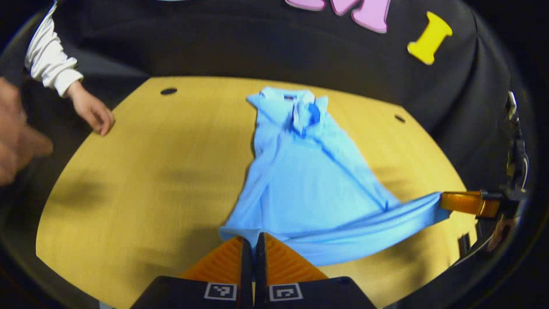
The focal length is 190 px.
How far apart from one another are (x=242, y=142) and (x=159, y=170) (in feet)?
0.531

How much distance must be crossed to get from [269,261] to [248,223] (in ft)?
0.439

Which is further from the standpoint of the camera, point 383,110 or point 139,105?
point 383,110

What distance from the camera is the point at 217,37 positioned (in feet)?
1.372

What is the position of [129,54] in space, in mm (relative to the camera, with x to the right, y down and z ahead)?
(-456, -367, 382)

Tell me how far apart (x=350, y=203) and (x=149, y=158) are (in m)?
0.349

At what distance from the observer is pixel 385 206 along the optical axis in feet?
0.862

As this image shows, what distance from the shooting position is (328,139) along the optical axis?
364mm

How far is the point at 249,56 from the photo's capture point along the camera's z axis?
50.5cm

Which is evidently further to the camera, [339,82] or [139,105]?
[339,82]

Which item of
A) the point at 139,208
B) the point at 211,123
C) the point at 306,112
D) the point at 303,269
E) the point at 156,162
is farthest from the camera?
the point at 306,112

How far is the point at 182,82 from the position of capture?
1.705 ft

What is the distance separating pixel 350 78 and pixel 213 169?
594 mm

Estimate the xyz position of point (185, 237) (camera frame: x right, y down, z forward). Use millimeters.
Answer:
(-111, 121, 198)

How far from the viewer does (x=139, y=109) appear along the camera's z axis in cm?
38.0

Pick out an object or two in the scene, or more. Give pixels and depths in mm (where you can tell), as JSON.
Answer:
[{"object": "white sleeve", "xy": [50, 59]}, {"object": "light blue shirt", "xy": [303, 172], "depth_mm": 302}, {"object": "yellow wooden table", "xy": [146, 184], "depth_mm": 242}]

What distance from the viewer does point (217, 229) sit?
217mm

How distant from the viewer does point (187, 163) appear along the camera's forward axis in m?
0.288
